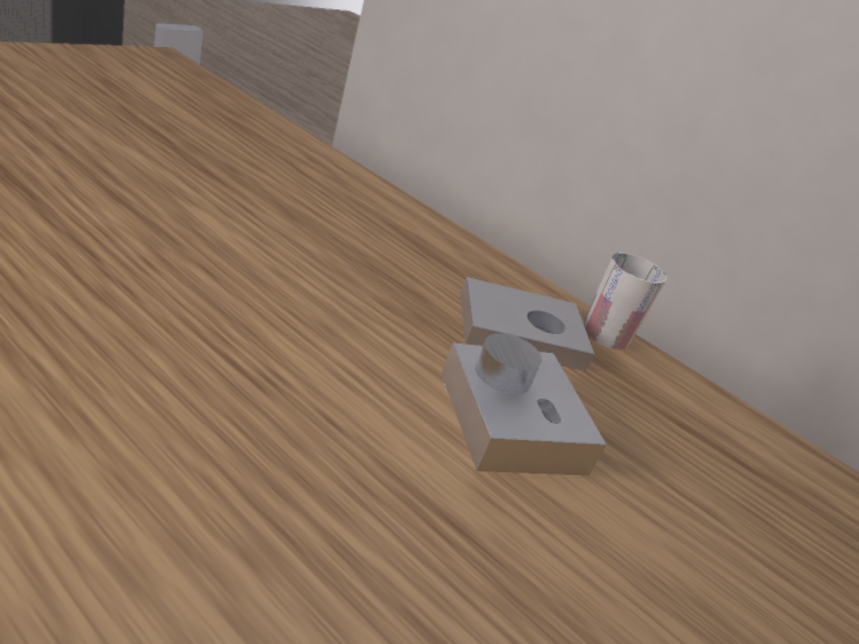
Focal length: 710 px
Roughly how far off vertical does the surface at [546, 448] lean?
about 1 degree
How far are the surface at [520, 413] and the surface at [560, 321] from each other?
about 0.14 m
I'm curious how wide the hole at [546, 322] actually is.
about 0.03 m
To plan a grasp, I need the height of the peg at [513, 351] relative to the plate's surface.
about 0.02 m
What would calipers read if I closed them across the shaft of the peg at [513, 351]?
about 0.04 m
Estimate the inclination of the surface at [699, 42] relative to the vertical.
about 0 degrees
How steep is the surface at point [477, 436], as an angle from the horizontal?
about 90 degrees
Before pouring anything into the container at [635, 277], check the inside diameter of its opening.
about 0.04 m
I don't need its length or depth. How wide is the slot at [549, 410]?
about 0.01 m
